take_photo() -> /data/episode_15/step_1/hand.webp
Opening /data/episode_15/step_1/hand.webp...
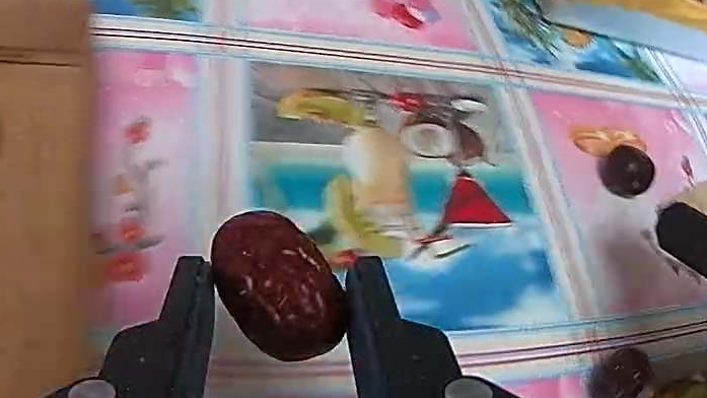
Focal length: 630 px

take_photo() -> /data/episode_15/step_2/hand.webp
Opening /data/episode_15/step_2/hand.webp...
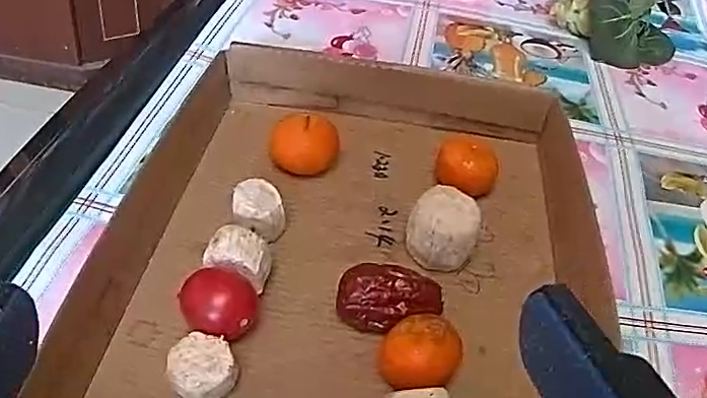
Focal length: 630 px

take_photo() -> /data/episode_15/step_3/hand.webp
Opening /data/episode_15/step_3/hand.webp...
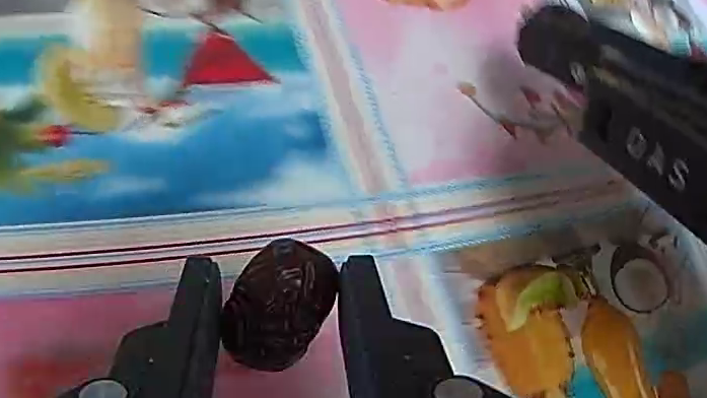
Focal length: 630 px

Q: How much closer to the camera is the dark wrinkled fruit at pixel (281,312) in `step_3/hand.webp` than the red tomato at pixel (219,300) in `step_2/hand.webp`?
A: 11.9 centimetres
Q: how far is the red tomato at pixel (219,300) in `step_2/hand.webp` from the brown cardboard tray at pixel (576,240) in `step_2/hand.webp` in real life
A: roughly 16.7 centimetres
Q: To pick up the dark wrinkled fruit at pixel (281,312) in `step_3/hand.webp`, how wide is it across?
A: roughly 2.0 centimetres
